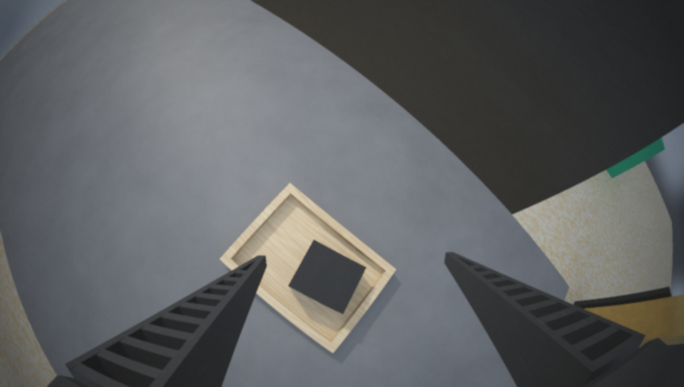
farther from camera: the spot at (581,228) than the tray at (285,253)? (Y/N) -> Y.
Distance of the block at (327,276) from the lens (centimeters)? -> 21.3
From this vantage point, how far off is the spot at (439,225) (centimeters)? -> 28.1
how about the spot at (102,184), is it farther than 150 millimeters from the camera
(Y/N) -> Y.
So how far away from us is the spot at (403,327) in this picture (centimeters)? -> 23.7
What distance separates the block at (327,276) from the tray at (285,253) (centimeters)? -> 5.0
